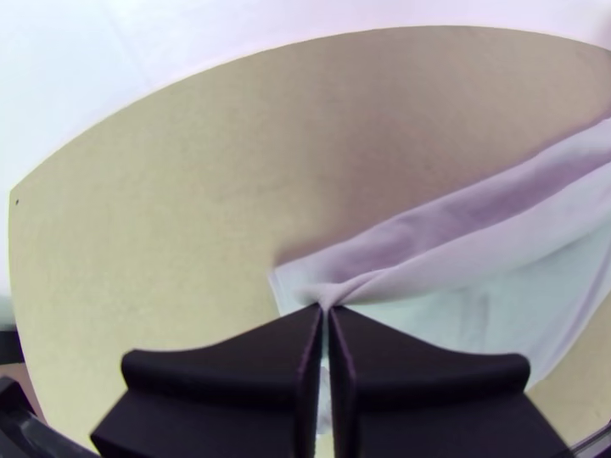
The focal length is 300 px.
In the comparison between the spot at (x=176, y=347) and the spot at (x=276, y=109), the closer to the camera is the spot at (x=176, y=347).
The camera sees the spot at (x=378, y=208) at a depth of 8 inches.
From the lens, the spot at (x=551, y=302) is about 7 inches away.
